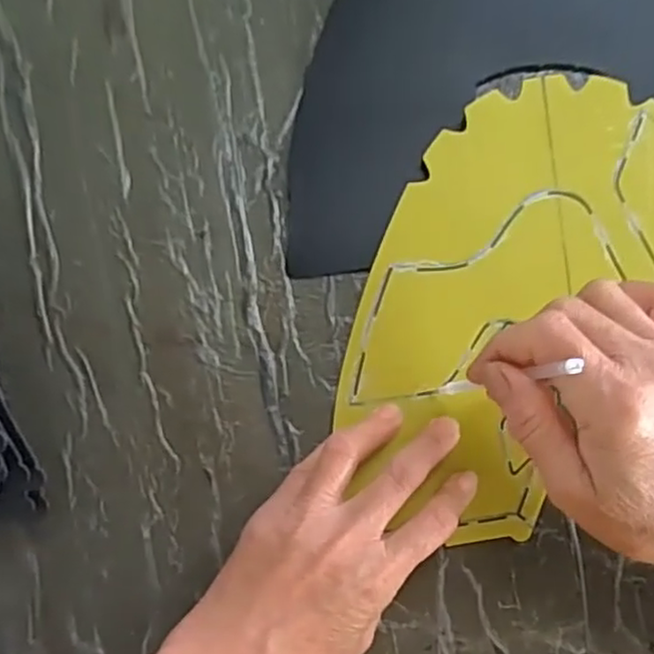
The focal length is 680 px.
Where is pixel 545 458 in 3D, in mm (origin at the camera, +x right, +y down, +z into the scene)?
(84, 51, 246)

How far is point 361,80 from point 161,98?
0.100 meters

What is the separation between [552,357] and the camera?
0.244 metres

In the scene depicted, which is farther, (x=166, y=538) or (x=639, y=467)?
(x=166, y=538)

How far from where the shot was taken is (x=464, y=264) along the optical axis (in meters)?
0.341

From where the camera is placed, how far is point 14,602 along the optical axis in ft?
1.079

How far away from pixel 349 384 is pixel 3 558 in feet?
0.635

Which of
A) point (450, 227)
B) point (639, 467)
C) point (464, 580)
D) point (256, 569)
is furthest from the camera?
point (450, 227)

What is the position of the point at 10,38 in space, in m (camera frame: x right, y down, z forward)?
(-0.152, -0.133, 0.388)

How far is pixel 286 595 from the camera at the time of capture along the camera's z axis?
0.865ft

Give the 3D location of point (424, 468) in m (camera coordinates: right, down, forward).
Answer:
(0.043, 0.064, 0.290)

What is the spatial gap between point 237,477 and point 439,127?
197 mm

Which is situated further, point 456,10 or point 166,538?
point 456,10

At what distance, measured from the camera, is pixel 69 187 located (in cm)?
37.2

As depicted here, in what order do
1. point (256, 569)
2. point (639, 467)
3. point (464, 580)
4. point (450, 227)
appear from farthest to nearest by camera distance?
point (450, 227)
point (464, 580)
point (256, 569)
point (639, 467)

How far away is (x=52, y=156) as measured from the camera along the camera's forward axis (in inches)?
14.81

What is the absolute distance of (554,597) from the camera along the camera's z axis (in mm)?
307

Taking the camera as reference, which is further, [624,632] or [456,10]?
[456,10]

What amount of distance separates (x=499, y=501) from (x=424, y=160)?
0.171 metres

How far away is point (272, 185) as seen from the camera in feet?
1.197

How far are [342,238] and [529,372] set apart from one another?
0.439 ft

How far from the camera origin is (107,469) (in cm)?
34.2

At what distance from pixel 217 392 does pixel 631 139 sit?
0.777 feet
